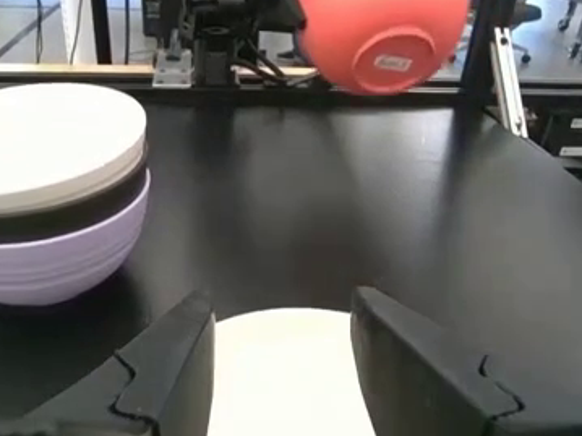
Q: Depth reading at pixel x=425, y=146?
A: Maybe 0.619m.
Q: Pixel x=535, y=34 is less than 7m from camera, true? Yes or no?
A: yes
Q: How far from the camera would you say pixel x=527, y=49 is?
A: 3.927m.
